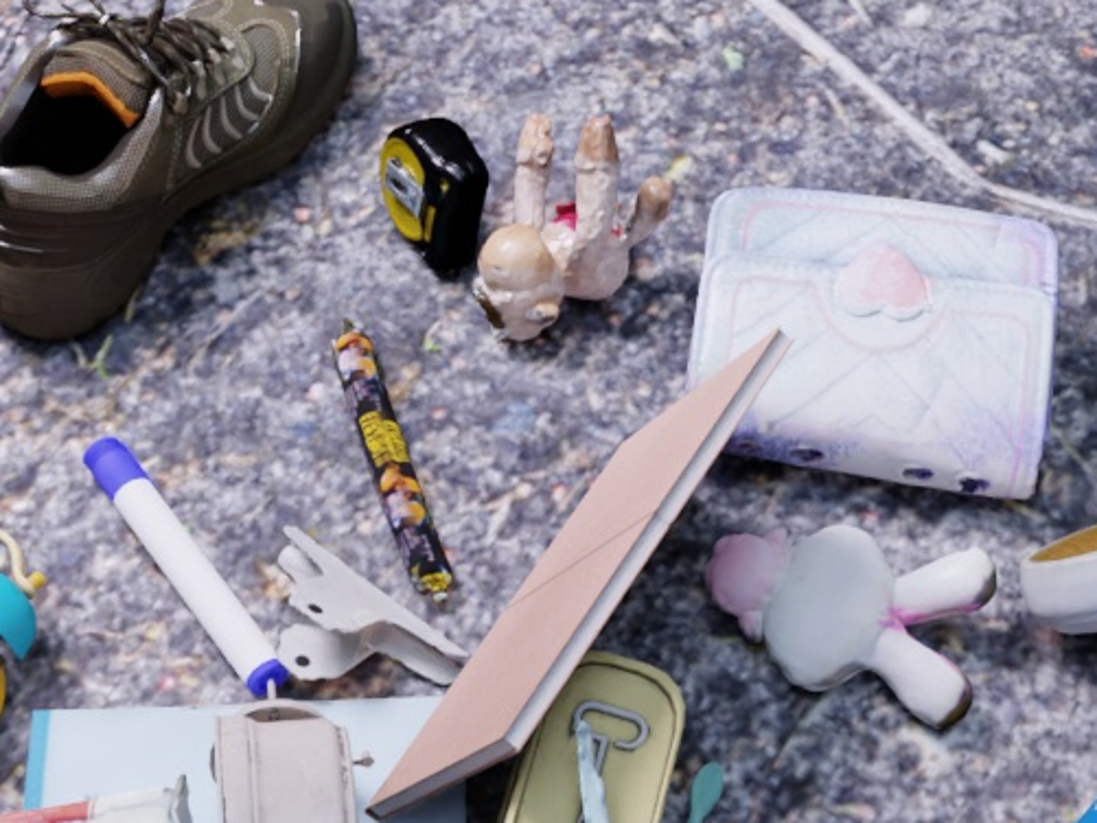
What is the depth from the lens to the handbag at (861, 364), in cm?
88.7
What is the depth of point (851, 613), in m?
0.82
